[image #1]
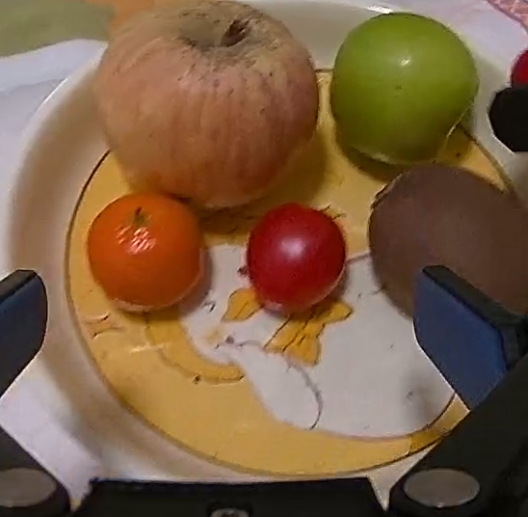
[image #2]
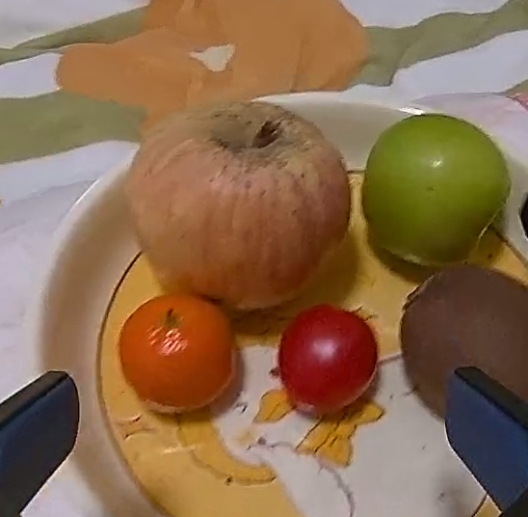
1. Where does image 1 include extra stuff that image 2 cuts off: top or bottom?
bottom
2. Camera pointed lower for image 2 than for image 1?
no
